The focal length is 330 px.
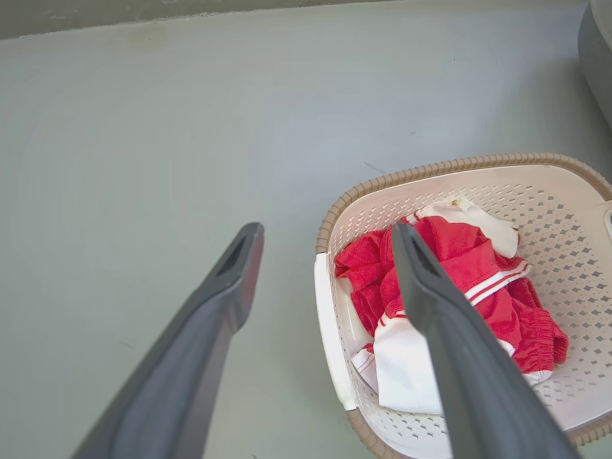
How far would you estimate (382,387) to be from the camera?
0.310 metres

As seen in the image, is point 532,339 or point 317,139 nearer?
point 532,339

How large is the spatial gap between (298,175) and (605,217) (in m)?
0.323

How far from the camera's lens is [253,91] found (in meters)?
0.455

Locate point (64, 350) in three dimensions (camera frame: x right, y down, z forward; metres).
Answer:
(-0.265, 0.133, 0.362)

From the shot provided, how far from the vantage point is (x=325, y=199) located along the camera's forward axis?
0.415 m

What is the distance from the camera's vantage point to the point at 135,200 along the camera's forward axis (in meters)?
0.409

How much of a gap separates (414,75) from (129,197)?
43.2cm

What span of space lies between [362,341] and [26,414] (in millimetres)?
365

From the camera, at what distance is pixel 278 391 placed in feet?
1.172

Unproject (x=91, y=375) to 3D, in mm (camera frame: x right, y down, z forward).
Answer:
(-231, 157, 357)

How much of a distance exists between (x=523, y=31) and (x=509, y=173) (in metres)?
0.372

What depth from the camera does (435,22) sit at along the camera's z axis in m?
0.498

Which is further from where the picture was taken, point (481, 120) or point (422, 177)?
point (481, 120)

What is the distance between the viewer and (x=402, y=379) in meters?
0.310

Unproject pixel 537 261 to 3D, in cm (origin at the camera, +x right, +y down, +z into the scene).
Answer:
(26.6, 3.6, 36.2)

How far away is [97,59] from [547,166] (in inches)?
23.22

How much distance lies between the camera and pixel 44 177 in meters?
0.414

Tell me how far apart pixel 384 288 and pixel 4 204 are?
1.554 ft

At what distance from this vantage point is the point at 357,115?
17.68 inches
